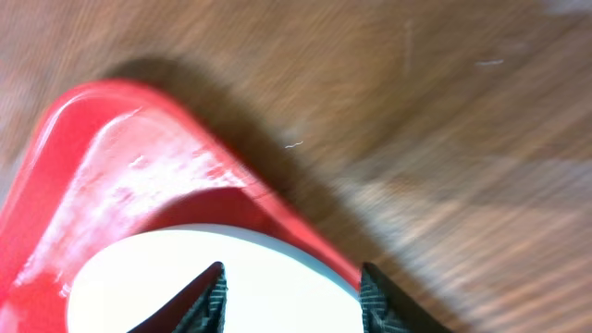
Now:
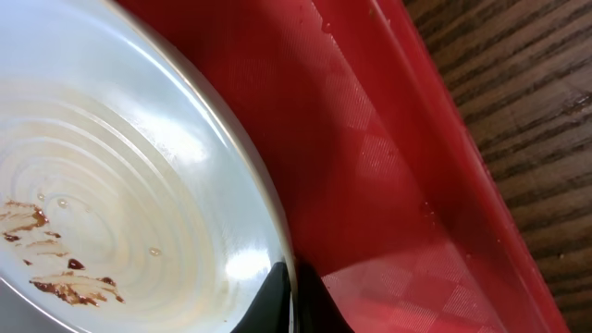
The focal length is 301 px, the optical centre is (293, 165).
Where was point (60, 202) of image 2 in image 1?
out of view
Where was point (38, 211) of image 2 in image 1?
out of view
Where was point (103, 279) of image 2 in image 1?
out of view
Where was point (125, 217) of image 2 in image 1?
out of view
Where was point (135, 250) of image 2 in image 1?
out of view
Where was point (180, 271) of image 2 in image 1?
out of view
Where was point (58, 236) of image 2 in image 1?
out of view
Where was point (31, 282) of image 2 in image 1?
out of view
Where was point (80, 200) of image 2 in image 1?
out of view
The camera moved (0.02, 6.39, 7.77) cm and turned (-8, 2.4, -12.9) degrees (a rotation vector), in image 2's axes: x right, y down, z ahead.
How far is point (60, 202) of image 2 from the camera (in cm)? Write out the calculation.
Match in image 1: out of view, so can't triangulate
Depth ~ 12.0 cm
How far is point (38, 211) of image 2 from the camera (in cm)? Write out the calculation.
Match in image 1: out of view, so can't triangulate
Depth ~ 12.6 cm
